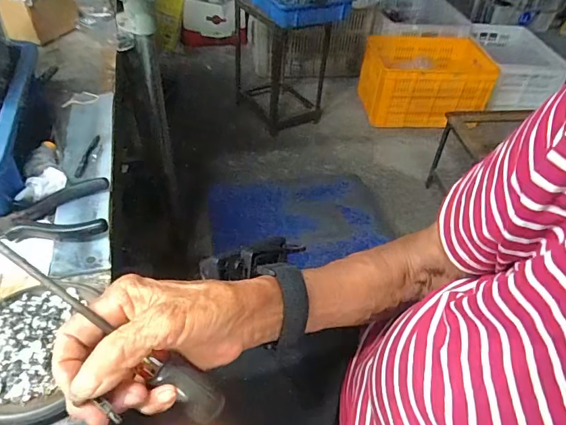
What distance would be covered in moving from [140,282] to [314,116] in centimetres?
163.3

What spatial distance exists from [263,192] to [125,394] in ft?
3.544

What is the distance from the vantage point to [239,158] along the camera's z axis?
1.593 m

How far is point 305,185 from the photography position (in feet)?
4.362

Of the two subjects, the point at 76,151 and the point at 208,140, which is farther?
the point at 208,140

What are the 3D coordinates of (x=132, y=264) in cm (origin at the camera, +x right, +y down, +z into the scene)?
(-39.2, 13.7, 109.2)

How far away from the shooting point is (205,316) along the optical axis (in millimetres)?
240

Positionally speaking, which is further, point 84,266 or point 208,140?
point 208,140

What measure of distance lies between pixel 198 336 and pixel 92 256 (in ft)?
0.680

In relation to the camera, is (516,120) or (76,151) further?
(516,120)

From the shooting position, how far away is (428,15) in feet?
7.563

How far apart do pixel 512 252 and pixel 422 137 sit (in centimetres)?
160.1

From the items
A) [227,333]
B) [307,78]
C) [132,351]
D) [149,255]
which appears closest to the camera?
[132,351]

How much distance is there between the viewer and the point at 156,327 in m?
0.225

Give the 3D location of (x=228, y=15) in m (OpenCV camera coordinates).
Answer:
(-0.280, -1.016, 2.198)

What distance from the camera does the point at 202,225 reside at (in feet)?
3.747

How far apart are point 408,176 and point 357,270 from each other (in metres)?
1.293

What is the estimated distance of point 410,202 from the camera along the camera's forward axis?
4.668 ft

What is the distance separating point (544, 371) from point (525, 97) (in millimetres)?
1860

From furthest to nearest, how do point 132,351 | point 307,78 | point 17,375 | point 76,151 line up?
point 307,78
point 76,151
point 17,375
point 132,351

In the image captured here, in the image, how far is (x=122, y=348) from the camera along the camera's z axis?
8.61 inches

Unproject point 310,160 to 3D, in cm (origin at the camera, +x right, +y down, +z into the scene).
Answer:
(10.8, -20.2, 165.4)

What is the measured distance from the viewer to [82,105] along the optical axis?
1.926ft
